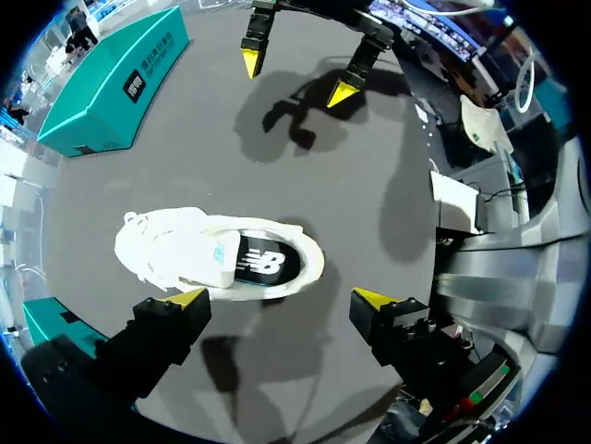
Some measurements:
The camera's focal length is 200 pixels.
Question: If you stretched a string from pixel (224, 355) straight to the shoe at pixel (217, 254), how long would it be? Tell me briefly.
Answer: Measured in 3D, the distance from pixel (224, 355) to the shoe at pixel (217, 254) is 195 millimeters.

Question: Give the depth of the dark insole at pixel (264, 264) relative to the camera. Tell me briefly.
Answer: The dark insole at pixel (264, 264) is at a depth of 229 millimeters.

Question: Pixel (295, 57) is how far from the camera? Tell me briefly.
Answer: Measured from the camera, pixel (295, 57) is 334 millimeters away.

